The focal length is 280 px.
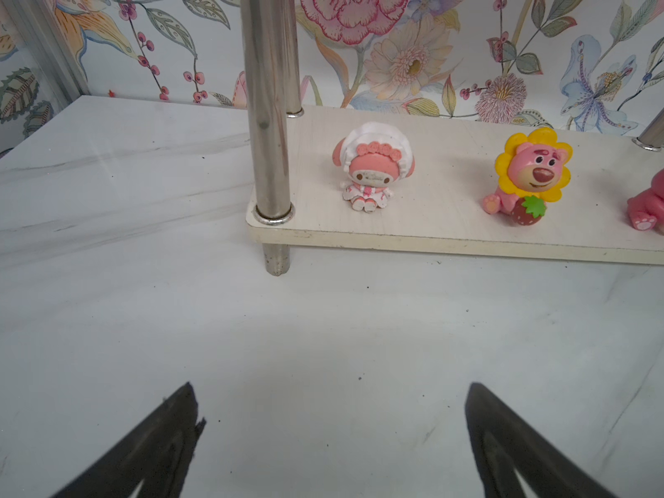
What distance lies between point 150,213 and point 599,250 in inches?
16.21

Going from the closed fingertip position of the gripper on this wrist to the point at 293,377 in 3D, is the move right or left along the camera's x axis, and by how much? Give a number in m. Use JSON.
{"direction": "left", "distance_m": 0.028}

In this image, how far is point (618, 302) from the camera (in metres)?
0.274

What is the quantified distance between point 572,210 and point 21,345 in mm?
452

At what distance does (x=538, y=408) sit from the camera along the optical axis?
20.8cm

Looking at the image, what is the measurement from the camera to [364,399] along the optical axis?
200mm

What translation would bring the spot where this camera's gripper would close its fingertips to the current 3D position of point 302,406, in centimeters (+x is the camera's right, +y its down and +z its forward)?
(-2.1, 5.2, 9.7)

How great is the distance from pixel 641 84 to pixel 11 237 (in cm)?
92.3

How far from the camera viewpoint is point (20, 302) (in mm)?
218

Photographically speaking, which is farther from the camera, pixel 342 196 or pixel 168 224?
pixel 168 224

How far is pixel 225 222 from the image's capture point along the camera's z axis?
0.291 m

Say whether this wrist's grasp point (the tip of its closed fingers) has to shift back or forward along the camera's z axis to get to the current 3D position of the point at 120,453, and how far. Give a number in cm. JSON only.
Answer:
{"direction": "back", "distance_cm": 2.9}

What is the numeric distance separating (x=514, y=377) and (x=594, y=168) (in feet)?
0.796

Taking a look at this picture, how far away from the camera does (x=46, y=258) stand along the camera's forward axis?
24.4cm

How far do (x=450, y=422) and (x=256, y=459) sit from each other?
0.131m

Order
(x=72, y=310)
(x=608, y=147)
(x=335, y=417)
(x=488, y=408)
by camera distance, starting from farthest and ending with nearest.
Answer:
1. (x=608, y=147)
2. (x=72, y=310)
3. (x=335, y=417)
4. (x=488, y=408)

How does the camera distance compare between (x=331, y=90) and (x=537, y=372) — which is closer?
(x=537, y=372)

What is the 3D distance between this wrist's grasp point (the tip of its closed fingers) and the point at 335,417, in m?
0.112

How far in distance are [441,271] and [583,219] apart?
0.126 m

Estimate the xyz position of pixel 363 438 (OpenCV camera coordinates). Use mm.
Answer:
(20, 116, 186)

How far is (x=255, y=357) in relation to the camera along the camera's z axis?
21.0cm

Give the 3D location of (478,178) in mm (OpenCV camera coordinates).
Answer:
(142, -64, 269)

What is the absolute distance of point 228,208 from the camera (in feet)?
1.000

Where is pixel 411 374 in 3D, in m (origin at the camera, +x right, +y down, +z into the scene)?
(0.060, 0.089, 0.213)

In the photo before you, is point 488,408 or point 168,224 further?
point 168,224

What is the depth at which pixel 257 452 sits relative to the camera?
17.6cm

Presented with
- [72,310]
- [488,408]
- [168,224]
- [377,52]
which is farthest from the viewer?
[377,52]
